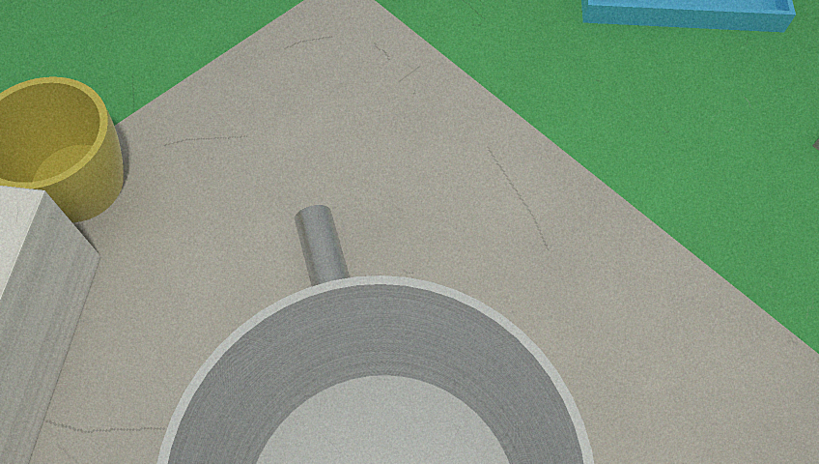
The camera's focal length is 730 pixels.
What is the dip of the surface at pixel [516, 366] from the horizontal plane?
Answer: 85°
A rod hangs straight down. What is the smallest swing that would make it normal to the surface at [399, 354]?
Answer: 83°
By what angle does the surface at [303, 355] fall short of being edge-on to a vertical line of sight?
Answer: 6°
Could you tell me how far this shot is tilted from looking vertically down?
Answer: 27°
